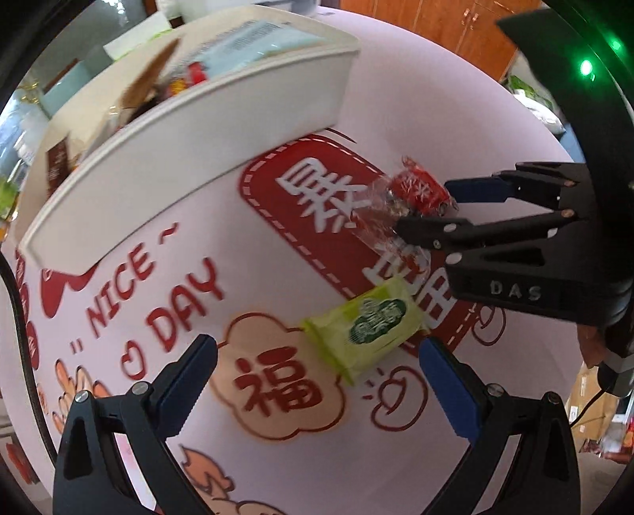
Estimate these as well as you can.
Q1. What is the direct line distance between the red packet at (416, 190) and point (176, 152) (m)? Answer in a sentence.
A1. In the real scene, the red packet at (416, 190) and point (176, 152) are separated by 0.154 metres, point to point.

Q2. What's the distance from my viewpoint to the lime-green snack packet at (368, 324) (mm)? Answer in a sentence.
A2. In this image, the depth of the lime-green snack packet at (368, 324) is roughly 128 millimetres.

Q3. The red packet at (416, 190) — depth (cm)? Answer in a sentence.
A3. The red packet at (416, 190) appears at a camera distance of 14.2 centimetres.

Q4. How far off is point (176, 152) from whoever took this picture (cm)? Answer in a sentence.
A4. The z-distance from the camera to point (176, 152) is 12.1 centimetres.

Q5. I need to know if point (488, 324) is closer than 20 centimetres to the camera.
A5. yes

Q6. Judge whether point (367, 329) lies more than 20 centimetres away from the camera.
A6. no

